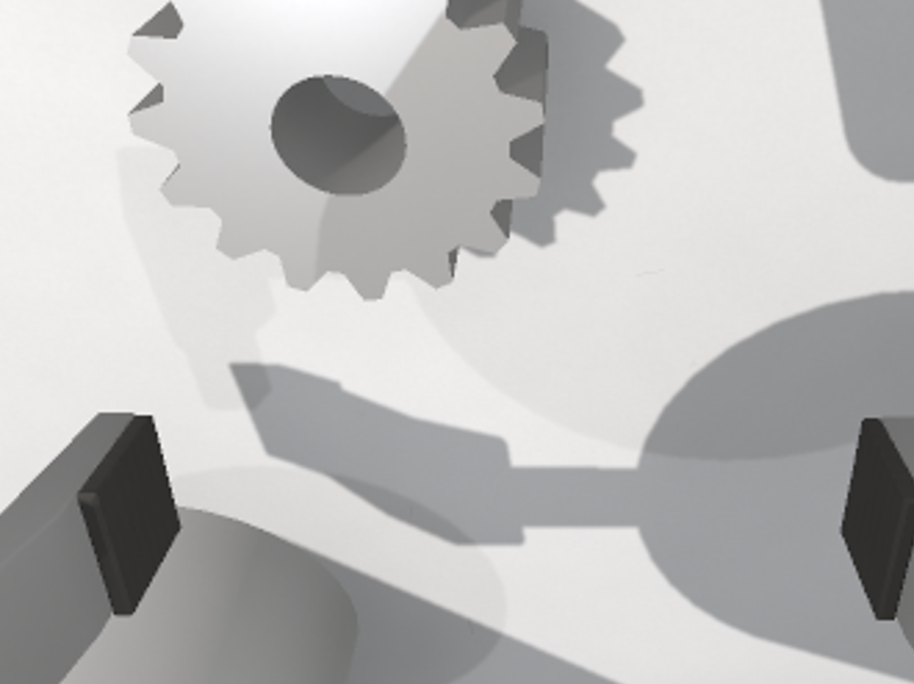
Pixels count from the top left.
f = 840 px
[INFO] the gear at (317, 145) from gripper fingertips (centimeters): 5.1
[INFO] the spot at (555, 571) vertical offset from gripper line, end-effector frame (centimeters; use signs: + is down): +4.6
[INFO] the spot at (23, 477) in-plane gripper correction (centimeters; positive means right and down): (-8.5, +2.1)
